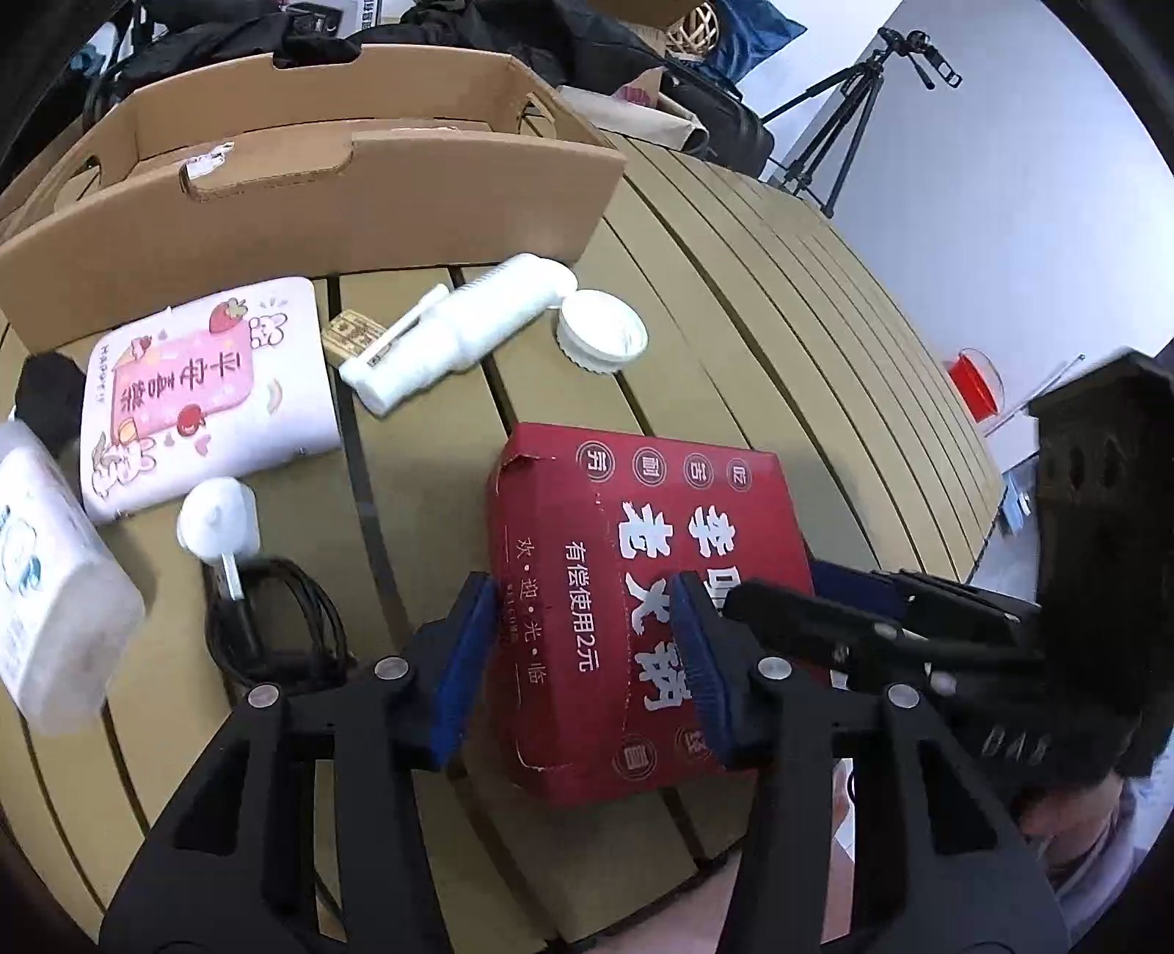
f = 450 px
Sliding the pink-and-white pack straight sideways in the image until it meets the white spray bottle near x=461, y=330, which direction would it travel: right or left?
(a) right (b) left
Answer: (a)
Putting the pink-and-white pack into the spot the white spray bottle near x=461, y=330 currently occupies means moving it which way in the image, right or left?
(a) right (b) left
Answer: (a)
